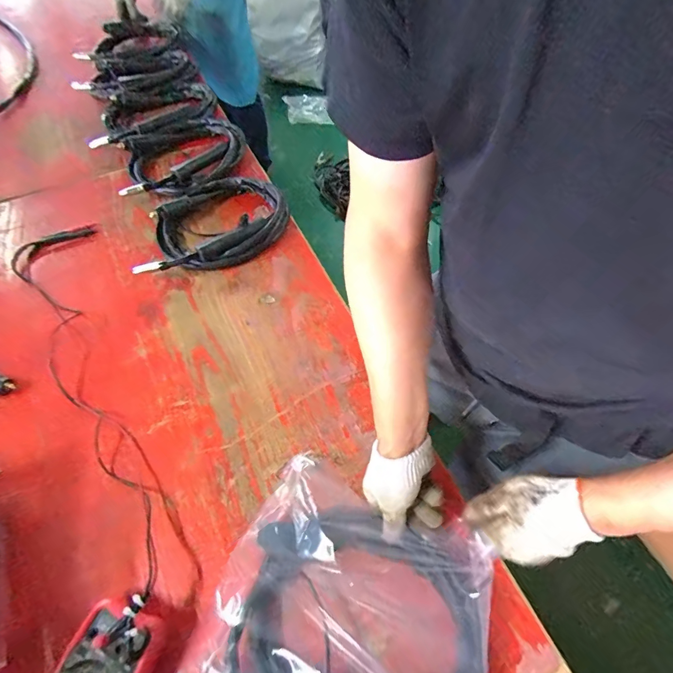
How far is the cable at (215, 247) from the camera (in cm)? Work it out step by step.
Edge pixels: (133, 268), (286, 229)
Physical size ≈ 33.3 cm
Apparent size = √((286 - 133)² + (268 - 229)²) = 158 px
Focal length ≈ 380 px
Depth = focal length × physical size / apparent size = 380 × 33.3 / 158 = 80.1 cm
